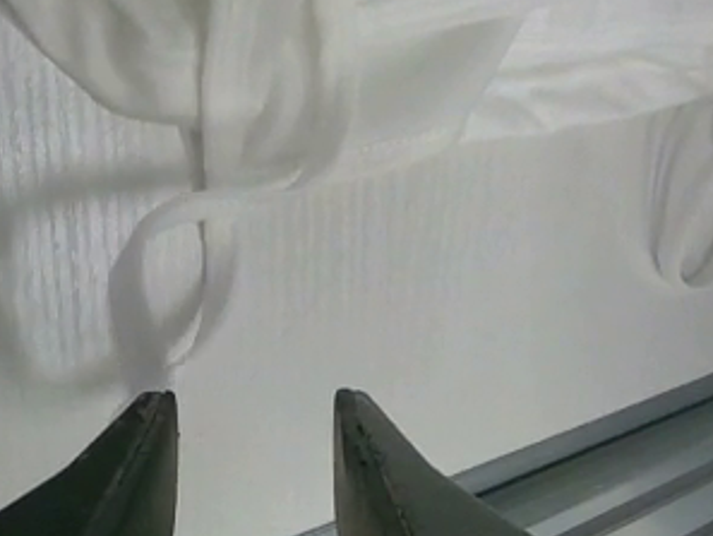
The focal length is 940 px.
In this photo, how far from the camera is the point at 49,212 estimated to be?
17.9 cm

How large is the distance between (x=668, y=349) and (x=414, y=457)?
0.258 m

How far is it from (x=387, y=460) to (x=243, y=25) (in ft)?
0.336

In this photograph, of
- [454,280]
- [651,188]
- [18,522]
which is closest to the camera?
[18,522]

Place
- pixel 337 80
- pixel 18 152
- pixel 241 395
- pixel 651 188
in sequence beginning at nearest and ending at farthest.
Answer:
pixel 18 152 → pixel 337 80 → pixel 241 395 → pixel 651 188

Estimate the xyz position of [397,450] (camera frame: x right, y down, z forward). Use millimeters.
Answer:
(5, 22, 114)

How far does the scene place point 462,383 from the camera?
0.277 m

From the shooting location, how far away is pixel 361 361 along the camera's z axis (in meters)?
0.247

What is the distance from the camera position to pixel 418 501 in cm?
9.7

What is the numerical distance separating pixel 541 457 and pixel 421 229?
0.350 feet

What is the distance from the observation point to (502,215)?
0.882ft

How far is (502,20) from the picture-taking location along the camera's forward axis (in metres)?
0.213

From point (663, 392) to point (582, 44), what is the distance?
156 millimetres

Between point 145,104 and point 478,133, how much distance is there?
3.89 inches

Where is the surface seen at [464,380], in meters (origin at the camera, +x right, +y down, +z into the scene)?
(0.031, 0.033, 0.277)

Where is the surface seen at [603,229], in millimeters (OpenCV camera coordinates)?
(76, -12, 302)

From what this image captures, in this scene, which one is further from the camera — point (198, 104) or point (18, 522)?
point (198, 104)

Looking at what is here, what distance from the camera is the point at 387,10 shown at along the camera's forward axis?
199mm

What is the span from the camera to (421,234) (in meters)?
0.250

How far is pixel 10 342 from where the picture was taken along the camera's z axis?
180 millimetres

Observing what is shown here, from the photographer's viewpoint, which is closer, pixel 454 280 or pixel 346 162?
pixel 346 162

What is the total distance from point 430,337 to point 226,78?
0.105 meters

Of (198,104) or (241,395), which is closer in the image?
(198,104)
